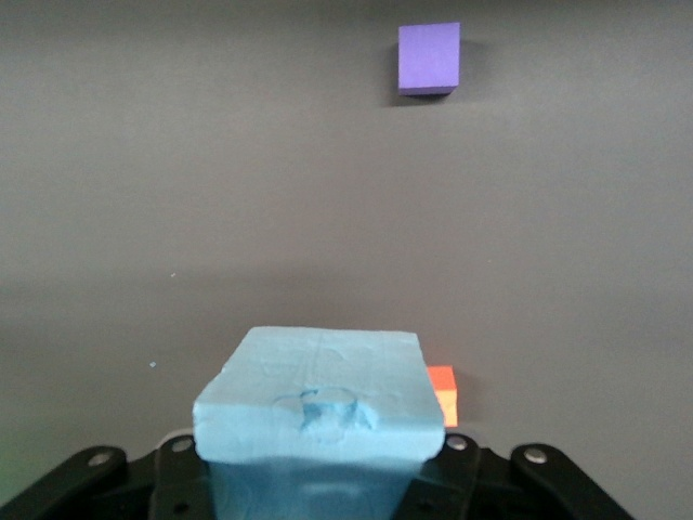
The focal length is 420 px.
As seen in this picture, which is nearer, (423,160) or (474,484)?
(474,484)

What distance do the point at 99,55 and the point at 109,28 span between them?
36 millimetres

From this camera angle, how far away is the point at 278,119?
0.516 metres

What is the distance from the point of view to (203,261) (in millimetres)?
576

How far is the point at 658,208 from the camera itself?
1.601 ft

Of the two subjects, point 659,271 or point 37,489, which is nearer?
point 37,489

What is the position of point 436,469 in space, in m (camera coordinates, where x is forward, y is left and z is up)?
(0.102, -0.021, -0.051)

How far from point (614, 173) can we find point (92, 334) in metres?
0.744

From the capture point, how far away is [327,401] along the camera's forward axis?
0.106 metres

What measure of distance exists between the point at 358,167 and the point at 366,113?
64 mm

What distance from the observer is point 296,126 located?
1.691 feet

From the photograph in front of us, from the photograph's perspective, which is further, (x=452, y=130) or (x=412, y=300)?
(x=412, y=300)

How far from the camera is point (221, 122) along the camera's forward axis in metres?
0.526

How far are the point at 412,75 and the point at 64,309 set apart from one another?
0.592m

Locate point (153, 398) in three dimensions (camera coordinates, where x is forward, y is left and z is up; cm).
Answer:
(64.4, 30.3, -21.1)

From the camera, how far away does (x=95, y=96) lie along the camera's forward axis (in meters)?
0.537

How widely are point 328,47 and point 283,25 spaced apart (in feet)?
0.195

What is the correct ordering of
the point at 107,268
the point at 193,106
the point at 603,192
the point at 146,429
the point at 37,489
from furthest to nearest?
the point at 146,429 > the point at 107,268 > the point at 193,106 > the point at 603,192 > the point at 37,489

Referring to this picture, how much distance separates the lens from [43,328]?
63.7 centimetres

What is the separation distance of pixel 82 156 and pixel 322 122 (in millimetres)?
331

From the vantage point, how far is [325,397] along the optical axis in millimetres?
109

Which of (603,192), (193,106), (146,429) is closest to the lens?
(603,192)

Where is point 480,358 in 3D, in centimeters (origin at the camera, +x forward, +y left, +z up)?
(56.1, -17.6, -12.9)
